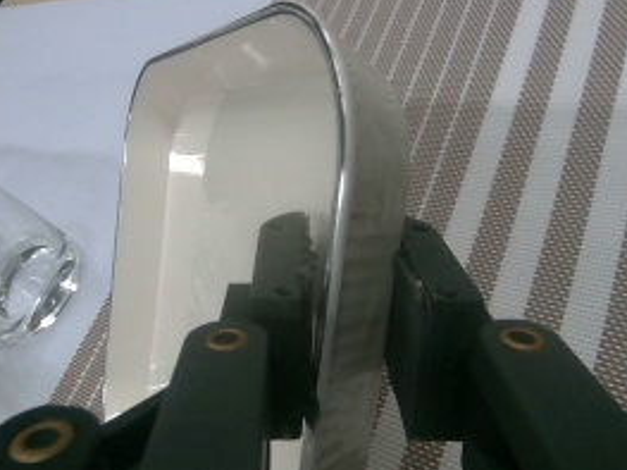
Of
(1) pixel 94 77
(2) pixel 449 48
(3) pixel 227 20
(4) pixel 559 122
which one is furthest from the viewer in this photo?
(1) pixel 94 77

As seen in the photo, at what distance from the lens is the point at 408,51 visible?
251mm

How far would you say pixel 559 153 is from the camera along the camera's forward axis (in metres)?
0.194

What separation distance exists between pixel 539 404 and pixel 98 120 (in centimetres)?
33.9

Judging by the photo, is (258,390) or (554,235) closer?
(258,390)

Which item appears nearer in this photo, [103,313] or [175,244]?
[175,244]

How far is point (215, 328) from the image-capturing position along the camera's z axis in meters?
0.075

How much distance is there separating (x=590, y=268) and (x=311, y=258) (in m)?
0.120

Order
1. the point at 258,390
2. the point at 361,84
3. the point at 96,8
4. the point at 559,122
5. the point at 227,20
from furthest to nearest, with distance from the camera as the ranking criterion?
the point at 96,8 → the point at 227,20 → the point at 559,122 → the point at 361,84 → the point at 258,390

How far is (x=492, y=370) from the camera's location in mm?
68

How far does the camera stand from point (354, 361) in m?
0.087

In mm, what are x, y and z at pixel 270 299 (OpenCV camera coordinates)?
(-7, 10, 79)

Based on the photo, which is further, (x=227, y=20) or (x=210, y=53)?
(x=227, y=20)

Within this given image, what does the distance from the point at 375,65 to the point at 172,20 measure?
7.17 inches

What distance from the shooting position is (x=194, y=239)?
20.0cm

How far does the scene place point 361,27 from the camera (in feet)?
0.901

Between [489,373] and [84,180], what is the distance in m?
0.298

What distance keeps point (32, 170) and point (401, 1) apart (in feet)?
0.858

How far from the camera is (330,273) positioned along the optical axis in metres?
0.083

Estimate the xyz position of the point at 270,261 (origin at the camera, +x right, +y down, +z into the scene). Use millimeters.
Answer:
(-8, 5, 91)

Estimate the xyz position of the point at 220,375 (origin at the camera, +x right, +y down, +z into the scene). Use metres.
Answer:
(-0.012, 0.018, 0.065)

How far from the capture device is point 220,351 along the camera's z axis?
70 mm

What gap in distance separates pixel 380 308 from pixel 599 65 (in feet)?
0.565
